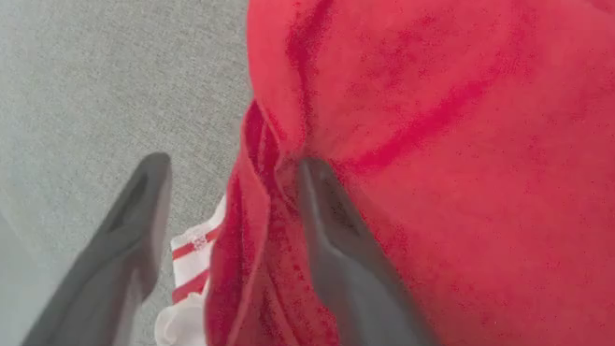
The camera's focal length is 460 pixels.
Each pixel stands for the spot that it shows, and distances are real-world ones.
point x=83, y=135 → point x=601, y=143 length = 22.0 centimeters
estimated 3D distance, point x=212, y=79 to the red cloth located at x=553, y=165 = 12.4 centimeters
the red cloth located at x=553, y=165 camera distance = 11.0 centimeters
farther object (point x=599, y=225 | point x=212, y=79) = point x=212, y=79
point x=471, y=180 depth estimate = 11.5 centimeters
